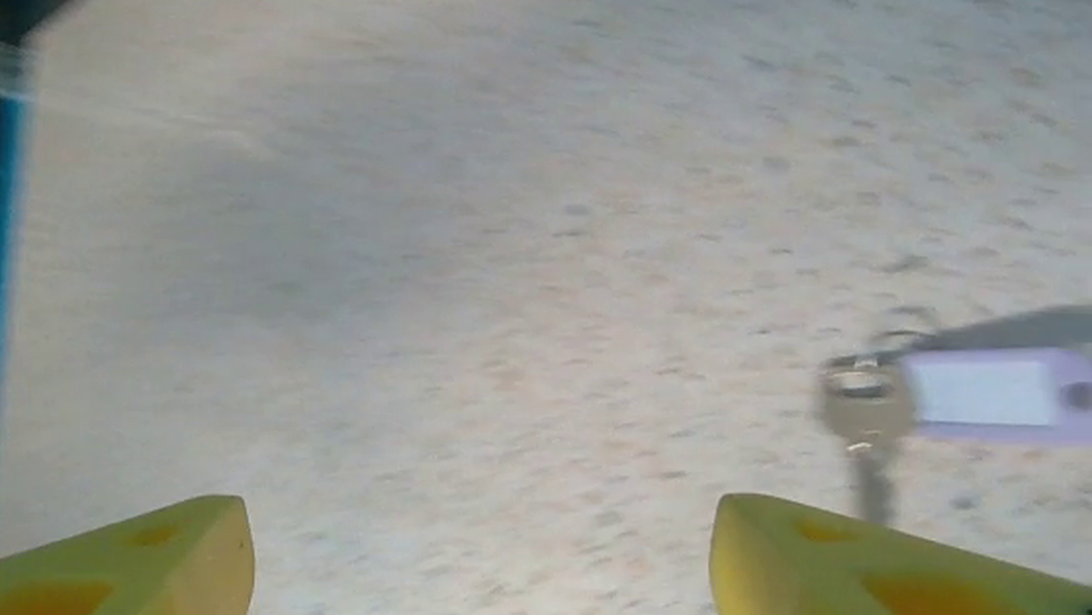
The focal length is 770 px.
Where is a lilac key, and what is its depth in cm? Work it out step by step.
Position in the image: (999, 396)
Edges: (996, 351), (996, 441)
Apparent size = 441 - 351 = 90 px
Actual size ≈ 2.2 cm
Distance = focal length × actual size / apparent size = 770 × 2.2 / 90 = 18.8 cm
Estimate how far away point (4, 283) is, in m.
0.73
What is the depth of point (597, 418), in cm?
25.9
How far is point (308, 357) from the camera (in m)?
0.37
